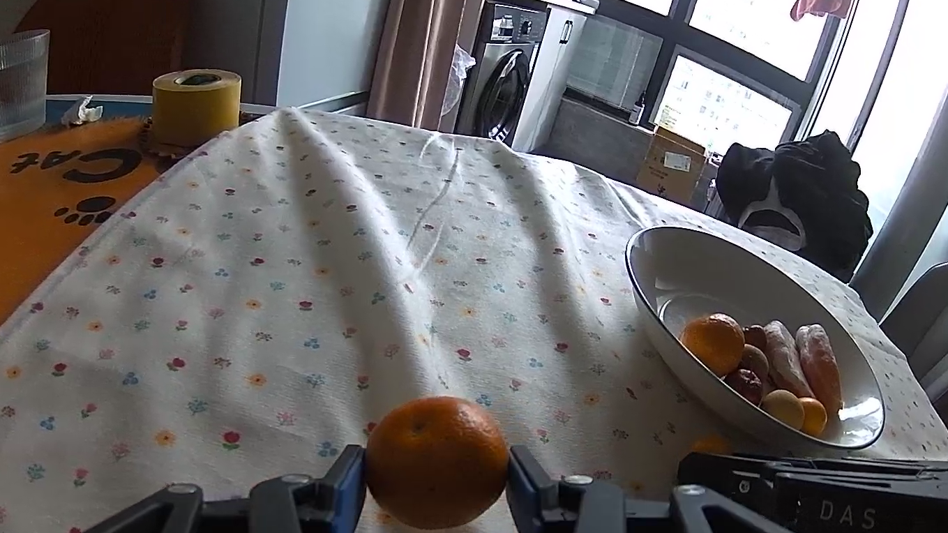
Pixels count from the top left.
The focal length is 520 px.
Q1. Taking the yellow tape roll as the fixed target, in which direction, right or left, must the small orange at pixel (714, 338) travel within the frame?
A1. left

Q2. Compared to the large orange at pixel (435, 451), is the small orange at pixel (714, 338) down or up on screen?
A2. up

Q3. Answer down or up: on screen, which way is the yellow tape roll from the white bowl at pixel (687, 275)?
A3. up

Q4. Someone wants to drag the yellow tape roll to the large orange at pixel (435, 451). Do they drag it right or left in the picture?
A4. right

